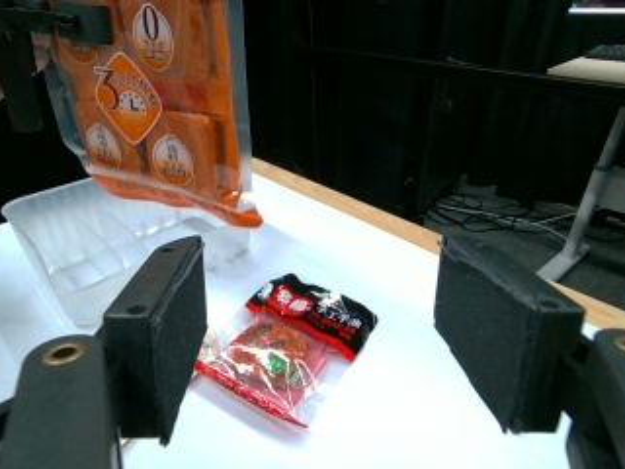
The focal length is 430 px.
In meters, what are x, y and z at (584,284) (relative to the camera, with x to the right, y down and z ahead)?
(0.985, 0.181, 1.594)

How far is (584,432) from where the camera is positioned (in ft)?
0.218

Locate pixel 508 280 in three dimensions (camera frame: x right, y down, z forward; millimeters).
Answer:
(35, 8, 78)

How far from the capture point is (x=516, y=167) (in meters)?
2.107

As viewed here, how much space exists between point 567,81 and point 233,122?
3.209 feet

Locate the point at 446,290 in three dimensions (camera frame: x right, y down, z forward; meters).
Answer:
(0.030, 0.012, 0.097)

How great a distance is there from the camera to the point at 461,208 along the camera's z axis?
209.2 cm

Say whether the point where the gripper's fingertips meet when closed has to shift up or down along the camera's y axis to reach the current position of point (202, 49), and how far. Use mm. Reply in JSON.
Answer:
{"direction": "up", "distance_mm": 120}

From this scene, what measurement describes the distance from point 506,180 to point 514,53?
597mm

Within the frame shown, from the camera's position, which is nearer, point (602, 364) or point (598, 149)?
point (602, 364)

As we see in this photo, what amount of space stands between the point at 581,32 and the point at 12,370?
2.116 metres

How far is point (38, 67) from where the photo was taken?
0.323 metres

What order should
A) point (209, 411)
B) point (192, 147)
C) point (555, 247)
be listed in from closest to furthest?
point (192, 147), point (209, 411), point (555, 247)

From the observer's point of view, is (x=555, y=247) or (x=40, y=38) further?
(x=555, y=247)

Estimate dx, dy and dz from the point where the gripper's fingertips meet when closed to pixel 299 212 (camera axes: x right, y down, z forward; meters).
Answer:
(-0.021, -0.038, 0.491)

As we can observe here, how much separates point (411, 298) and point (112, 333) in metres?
0.403

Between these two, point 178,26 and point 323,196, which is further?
point 323,196

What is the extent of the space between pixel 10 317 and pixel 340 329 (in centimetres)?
32.5

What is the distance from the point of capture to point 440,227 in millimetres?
1939

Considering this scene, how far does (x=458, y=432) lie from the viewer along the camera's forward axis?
12.26 inches

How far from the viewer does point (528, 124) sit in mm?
1983

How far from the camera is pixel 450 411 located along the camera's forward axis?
1.074 ft

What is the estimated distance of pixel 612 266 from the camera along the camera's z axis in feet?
5.567

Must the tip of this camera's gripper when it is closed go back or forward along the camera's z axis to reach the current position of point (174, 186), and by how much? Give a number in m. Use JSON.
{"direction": "forward", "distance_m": 0.190}

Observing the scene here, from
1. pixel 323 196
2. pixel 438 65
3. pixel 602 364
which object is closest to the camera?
pixel 602 364

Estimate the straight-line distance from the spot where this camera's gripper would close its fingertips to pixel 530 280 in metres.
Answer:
0.051

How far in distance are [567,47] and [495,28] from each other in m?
0.294
